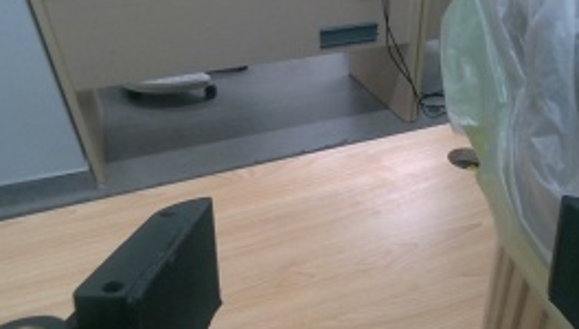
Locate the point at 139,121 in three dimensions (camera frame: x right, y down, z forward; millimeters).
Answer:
(-585, -165, 1953)

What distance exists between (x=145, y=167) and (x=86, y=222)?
122.8 centimetres

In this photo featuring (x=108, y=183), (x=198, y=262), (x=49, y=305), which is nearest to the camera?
(x=198, y=262)

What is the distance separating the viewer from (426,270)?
0.391 metres

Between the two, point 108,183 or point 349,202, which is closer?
point 349,202

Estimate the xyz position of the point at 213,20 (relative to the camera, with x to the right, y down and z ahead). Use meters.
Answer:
(-0.219, -0.423, 1.470)

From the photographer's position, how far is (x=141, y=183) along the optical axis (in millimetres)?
1594

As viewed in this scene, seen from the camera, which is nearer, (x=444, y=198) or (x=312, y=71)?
(x=444, y=198)

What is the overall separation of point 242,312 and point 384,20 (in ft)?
4.713

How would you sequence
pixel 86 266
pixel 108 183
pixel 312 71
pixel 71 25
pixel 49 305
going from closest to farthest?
pixel 49 305 < pixel 86 266 < pixel 71 25 < pixel 108 183 < pixel 312 71

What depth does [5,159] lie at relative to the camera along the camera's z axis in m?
1.461

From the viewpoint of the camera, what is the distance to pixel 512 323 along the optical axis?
0.185m

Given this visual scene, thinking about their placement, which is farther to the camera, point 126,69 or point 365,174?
point 126,69

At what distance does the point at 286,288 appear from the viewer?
0.385 metres

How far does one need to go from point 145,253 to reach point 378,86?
78.89 inches

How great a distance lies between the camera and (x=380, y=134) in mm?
1776

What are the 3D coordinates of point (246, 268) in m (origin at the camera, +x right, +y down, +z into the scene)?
(-0.036, 0.089, 0.406)

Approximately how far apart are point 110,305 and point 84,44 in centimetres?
148.4

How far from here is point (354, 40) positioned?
163.3 cm

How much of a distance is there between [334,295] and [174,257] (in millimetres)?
315

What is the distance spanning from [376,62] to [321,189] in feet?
5.143

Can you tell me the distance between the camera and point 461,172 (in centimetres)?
51.4

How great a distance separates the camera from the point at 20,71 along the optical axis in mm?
1358
